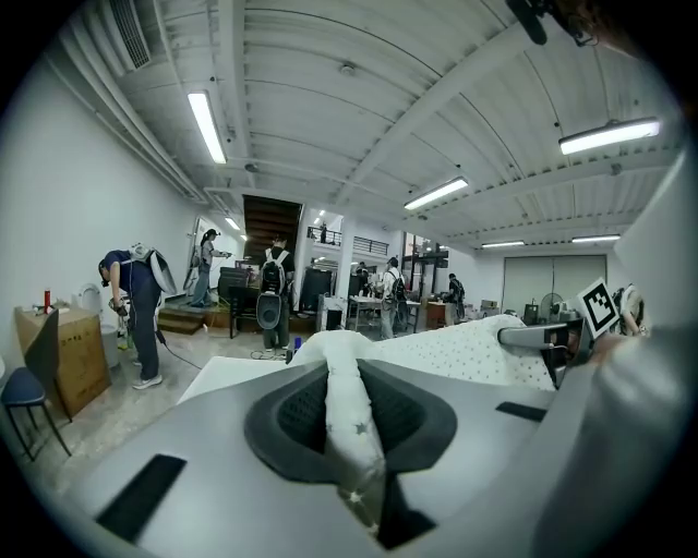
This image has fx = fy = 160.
In camera coordinates, the spot at pixel (224, 318) has a depth of 2.45 m.
Measured from the camera, the farther of the spot at pixel (314, 132) and the spot at pixel (452, 173) is the spot at pixel (452, 173).
Out of the spot at pixel (452, 298) and the spot at pixel (308, 167), the one further from the camera is the spot at pixel (452, 298).
The depth of the spot at pixel (345, 178) is 2.57 m.
The spot at pixel (230, 325) appears at a camera distance of 2.20 m.
The spot at pixel (345, 178) and the spot at pixel (452, 173) are 1.71 m apart.
From the spot at pixel (224, 318) to the spot at pixel (314, 132) it is 3.14 m.
